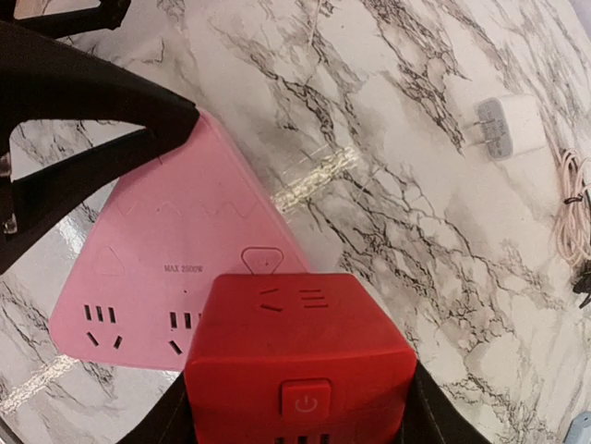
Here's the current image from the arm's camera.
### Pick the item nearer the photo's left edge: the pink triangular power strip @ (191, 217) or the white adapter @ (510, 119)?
the pink triangular power strip

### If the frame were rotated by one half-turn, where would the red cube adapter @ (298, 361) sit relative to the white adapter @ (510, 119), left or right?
right

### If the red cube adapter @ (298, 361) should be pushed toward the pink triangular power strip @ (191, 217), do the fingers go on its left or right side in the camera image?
right

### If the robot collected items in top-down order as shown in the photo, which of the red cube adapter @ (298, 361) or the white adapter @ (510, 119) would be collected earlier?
the white adapter

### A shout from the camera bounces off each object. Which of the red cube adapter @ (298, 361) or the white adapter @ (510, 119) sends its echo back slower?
the white adapter

